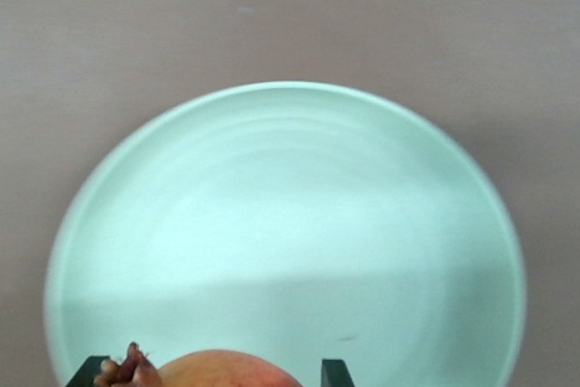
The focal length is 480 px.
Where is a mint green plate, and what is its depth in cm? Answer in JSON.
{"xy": [295, 225], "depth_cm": 24.6}
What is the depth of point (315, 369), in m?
0.260
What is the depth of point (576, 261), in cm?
25.3
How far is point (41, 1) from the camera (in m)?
0.229
